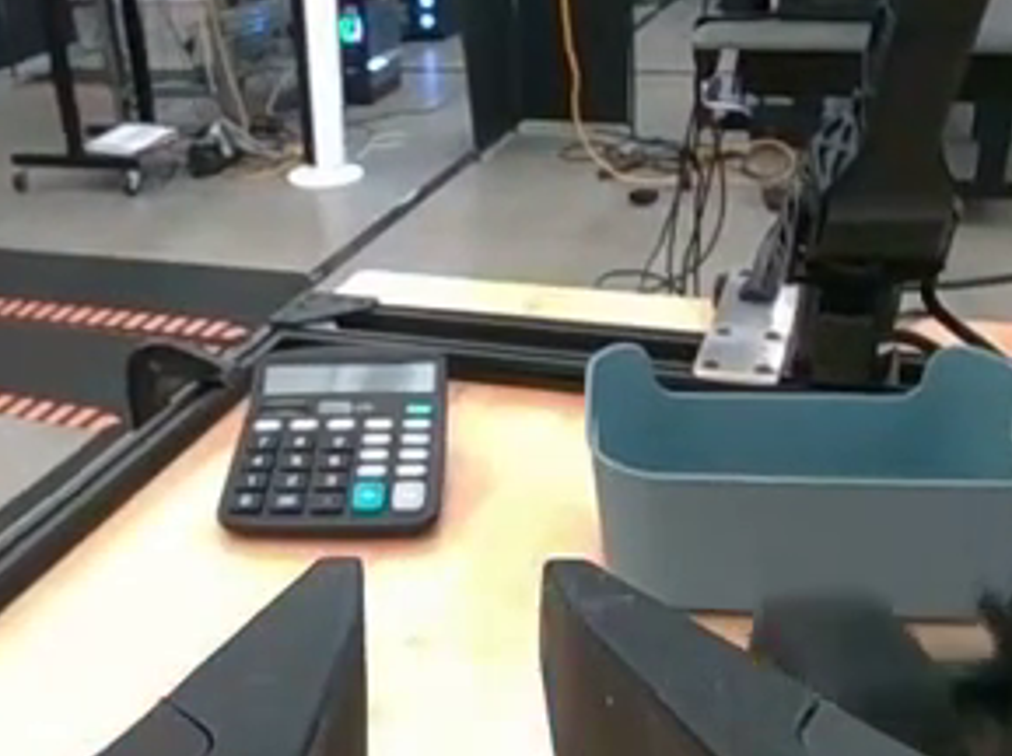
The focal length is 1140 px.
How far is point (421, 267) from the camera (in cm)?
356.1
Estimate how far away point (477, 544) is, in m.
0.584
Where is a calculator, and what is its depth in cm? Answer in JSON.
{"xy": [341, 449], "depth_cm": 63.6}
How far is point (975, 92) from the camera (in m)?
1.006
